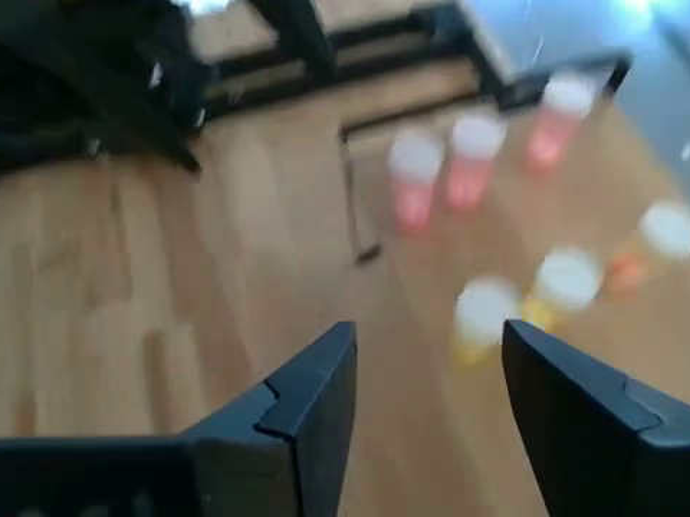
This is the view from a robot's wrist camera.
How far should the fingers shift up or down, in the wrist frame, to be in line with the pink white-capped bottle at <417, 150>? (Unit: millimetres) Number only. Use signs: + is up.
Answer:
25
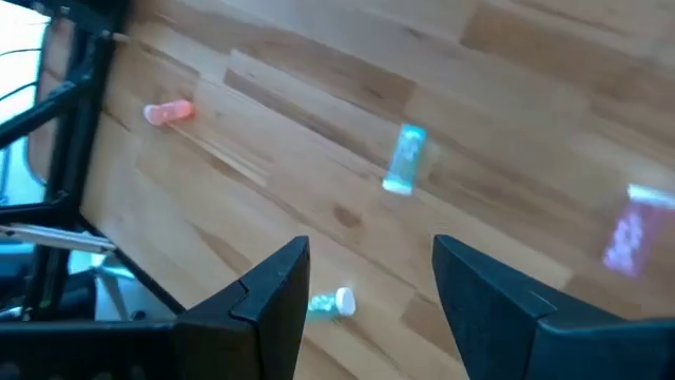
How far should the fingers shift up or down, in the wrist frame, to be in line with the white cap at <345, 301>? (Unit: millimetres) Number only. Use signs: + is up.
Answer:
-183
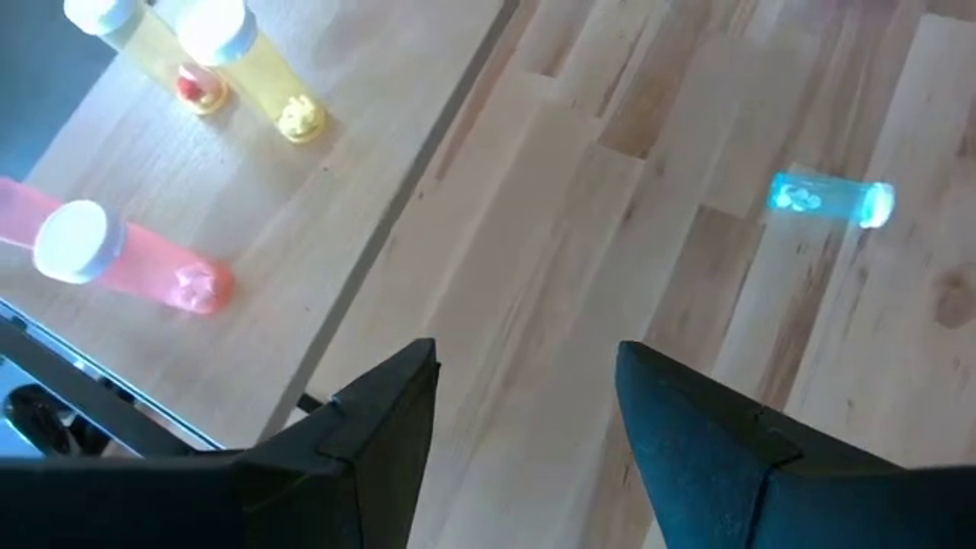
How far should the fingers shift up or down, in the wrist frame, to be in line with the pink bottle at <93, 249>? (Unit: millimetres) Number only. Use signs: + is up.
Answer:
12
